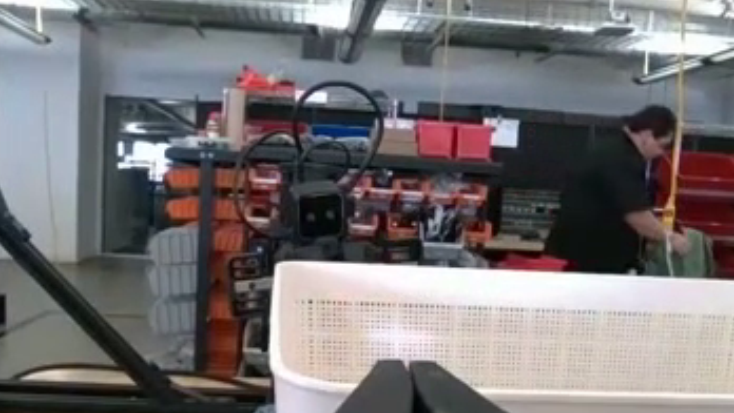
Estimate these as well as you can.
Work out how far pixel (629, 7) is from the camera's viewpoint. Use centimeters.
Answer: 455.2
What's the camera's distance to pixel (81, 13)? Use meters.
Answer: 4.929
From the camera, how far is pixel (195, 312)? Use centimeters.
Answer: 252.9
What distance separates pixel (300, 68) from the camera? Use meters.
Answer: 5.062
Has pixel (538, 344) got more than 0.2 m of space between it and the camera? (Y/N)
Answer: Y
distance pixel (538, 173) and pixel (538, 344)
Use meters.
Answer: 3.679
